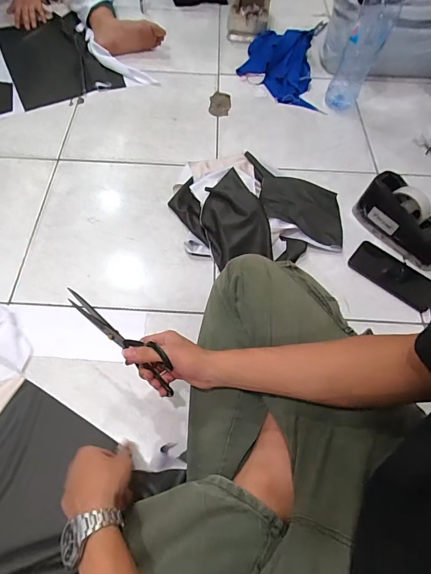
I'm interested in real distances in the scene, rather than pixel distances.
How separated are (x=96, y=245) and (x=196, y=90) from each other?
23.64 inches

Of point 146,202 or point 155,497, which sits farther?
point 146,202

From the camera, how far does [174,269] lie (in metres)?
0.734

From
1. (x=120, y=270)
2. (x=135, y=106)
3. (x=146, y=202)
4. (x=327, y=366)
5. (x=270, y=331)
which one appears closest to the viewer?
(x=327, y=366)

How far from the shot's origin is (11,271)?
2.310 feet

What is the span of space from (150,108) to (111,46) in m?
0.324

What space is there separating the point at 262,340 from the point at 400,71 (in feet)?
3.043

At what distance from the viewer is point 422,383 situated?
44.2cm

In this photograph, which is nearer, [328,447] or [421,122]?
[328,447]

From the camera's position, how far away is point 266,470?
0.501 m

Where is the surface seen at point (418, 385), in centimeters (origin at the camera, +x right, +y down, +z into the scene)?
(23.4, 11.4, 44.3)

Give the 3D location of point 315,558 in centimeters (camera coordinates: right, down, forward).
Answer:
(10.6, 29.3, 41.5)

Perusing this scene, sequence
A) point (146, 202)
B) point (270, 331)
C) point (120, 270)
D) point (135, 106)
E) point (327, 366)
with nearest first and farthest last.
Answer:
point (327, 366)
point (270, 331)
point (120, 270)
point (146, 202)
point (135, 106)

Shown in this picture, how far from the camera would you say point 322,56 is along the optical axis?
3.514ft

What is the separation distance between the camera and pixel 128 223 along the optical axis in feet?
2.531

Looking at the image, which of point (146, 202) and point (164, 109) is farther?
point (164, 109)

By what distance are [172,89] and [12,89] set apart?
48.3 centimetres

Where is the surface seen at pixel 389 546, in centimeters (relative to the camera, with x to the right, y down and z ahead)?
(16.4, 24.6, 37.0)

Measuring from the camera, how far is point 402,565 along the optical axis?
0.356 metres

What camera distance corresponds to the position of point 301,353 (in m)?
0.485

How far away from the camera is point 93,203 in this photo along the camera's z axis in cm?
78.3

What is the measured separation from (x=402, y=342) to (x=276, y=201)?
0.411 m

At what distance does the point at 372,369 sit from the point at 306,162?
607 mm
